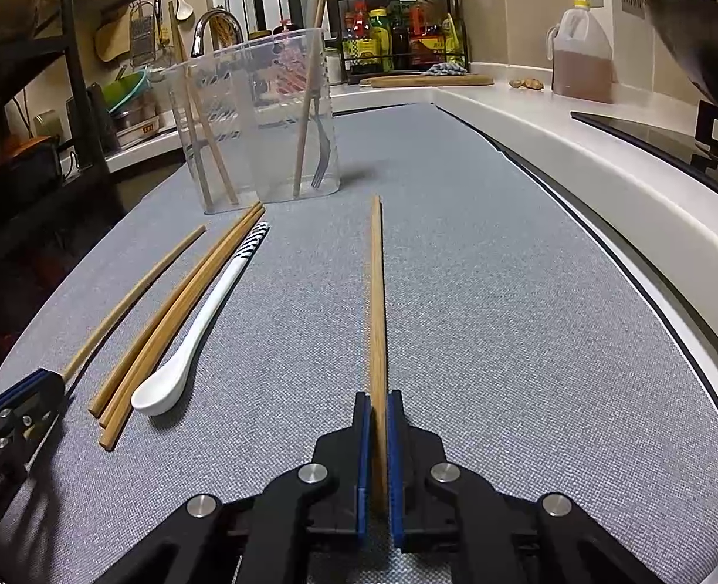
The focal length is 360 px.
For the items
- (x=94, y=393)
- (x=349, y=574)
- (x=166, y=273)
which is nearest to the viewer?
(x=349, y=574)

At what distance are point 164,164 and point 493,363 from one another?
2.887ft

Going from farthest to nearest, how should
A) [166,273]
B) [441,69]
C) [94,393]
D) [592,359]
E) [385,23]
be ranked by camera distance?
[385,23], [441,69], [166,273], [94,393], [592,359]

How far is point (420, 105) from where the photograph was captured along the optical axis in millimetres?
675

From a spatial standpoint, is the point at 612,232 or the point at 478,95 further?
the point at 478,95

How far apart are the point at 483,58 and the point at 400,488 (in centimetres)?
114.8

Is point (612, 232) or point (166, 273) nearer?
point (612, 232)

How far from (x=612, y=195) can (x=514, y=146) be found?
17.4cm

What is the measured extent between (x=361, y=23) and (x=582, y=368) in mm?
1193

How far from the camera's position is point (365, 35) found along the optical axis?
93.3cm

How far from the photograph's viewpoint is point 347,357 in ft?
0.507

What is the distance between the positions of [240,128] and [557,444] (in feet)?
1.076

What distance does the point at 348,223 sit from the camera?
0.263m

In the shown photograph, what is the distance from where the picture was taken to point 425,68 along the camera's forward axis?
3.232 feet

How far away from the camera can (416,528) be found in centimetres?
6.0

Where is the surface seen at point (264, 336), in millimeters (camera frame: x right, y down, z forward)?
(-47, 22, 173)

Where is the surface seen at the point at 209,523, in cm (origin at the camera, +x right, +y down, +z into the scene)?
(-3.1, 4.5, 5.6)

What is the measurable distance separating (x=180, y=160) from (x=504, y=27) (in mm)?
860

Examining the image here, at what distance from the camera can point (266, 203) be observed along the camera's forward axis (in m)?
0.329

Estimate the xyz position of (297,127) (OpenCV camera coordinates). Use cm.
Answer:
(-5.5, -14.6, 29.3)

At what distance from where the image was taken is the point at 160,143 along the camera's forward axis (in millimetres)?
714

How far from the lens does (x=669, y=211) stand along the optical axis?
132 mm

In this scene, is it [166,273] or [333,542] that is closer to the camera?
[333,542]
